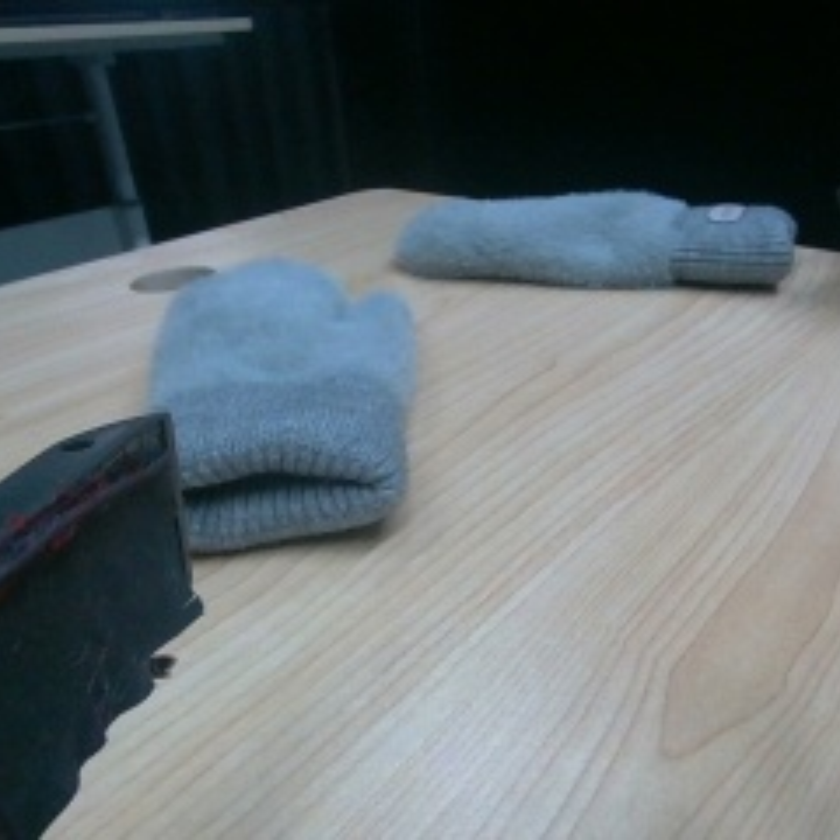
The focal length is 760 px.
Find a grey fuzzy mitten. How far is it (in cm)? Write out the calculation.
Location: (603, 239)
Opposite edges: (400, 239), (792, 239)
Size in the image = 792 - 400 = 392 px
True size ≈ 21.1 cm
Depth = focal length * true size / size in the image = 760 * 21.1 / 392 = 40.9 cm
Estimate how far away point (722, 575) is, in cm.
20.1
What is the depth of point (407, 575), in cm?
20.7
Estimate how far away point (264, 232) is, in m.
0.55
